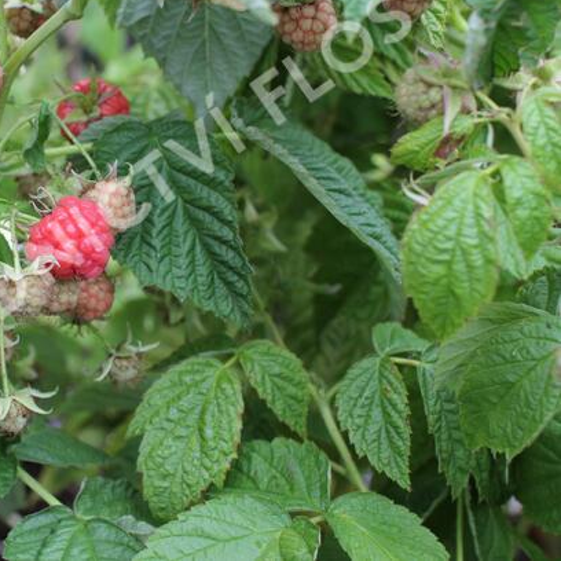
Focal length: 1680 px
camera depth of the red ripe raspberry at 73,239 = 402 mm
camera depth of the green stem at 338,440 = 457 mm
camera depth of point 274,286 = 532 mm
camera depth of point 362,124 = 592 mm
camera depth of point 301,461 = 436 mm
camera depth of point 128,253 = 435 mm
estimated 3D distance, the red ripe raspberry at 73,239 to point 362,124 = 219 mm
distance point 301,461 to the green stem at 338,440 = 24 mm
